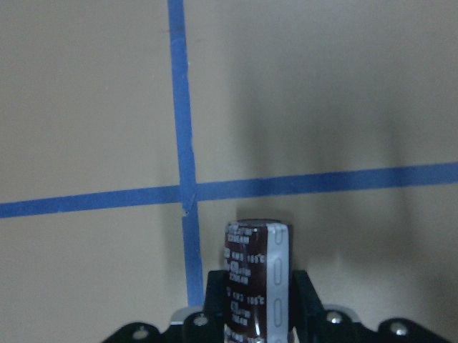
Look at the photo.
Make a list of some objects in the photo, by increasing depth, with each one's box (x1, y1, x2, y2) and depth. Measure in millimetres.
- blue tape: [197, 162, 458, 202], 157 mm
- blue tape: [0, 186, 180, 218], 188 mm
- blue tape: [168, 0, 204, 306], 190 mm

